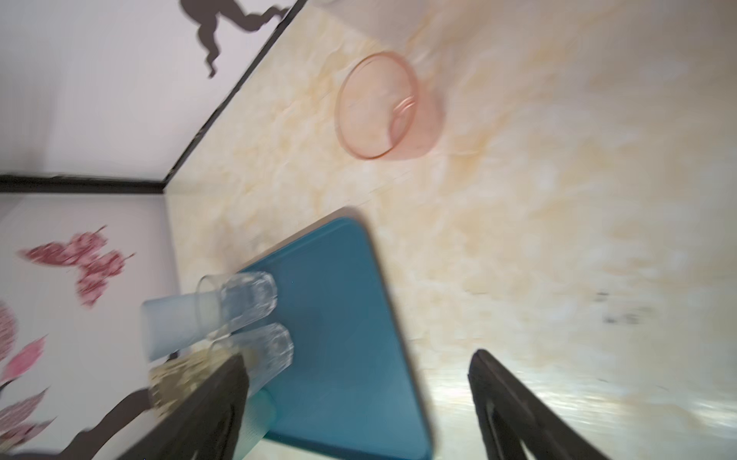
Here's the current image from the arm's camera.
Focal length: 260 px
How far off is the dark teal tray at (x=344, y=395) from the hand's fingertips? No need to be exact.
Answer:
Around 288 millimetres to the dark teal tray at (x=344, y=395).
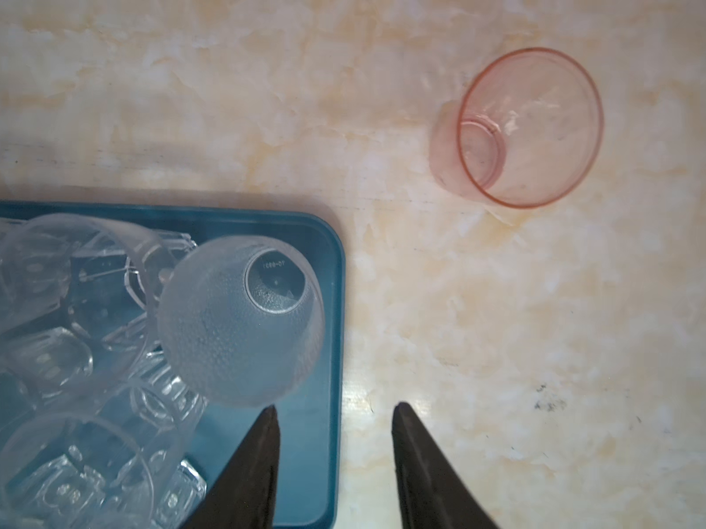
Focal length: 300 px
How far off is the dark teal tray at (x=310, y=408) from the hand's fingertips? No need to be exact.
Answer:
Around 169 millimetres to the dark teal tray at (x=310, y=408).
